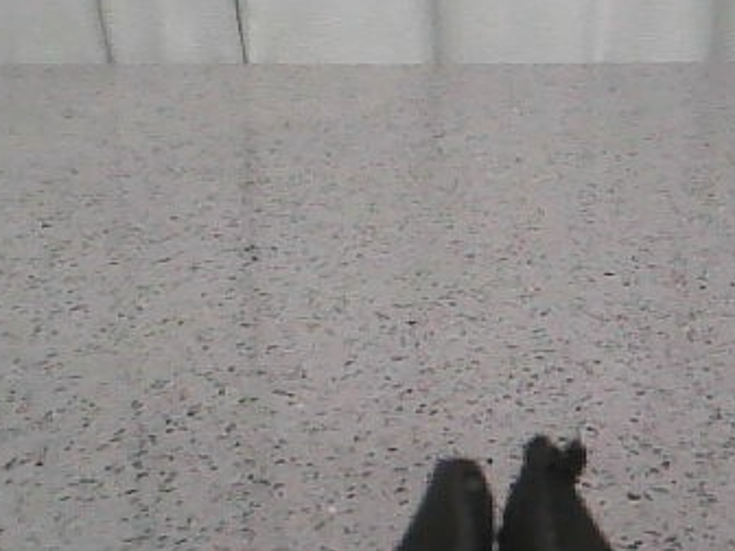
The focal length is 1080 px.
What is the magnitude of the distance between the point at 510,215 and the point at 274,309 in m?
0.109

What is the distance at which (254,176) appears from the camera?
453 millimetres

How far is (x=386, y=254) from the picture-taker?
0.380m

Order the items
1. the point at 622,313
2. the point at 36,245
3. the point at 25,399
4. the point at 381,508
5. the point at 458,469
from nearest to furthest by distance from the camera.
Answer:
the point at 458,469
the point at 381,508
the point at 25,399
the point at 622,313
the point at 36,245

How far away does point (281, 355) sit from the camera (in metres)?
0.322

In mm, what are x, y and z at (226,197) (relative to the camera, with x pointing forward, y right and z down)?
(433, -55, -31)

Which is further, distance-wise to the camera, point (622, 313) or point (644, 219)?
point (644, 219)

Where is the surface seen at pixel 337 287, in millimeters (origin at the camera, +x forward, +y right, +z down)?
(359, -10, 4)

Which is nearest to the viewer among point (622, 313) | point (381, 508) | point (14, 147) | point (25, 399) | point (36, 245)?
point (381, 508)

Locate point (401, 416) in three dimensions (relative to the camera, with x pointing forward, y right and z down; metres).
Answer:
(0.289, 0.009, 0.037)

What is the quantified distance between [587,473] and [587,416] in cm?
2.5

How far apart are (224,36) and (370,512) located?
0.400 m

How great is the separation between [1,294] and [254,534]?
0.512ft

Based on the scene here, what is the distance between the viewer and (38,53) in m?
0.612

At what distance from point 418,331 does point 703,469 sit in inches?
3.96

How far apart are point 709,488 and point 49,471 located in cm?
16.0

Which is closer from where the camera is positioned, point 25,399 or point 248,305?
point 25,399

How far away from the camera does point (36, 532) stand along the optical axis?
0.257 m

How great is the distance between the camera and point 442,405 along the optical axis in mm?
293

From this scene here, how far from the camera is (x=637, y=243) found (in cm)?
38.2

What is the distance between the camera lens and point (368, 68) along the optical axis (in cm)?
59.7

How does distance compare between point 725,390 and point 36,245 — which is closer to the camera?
point 725,390

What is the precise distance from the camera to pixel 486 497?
103 mm
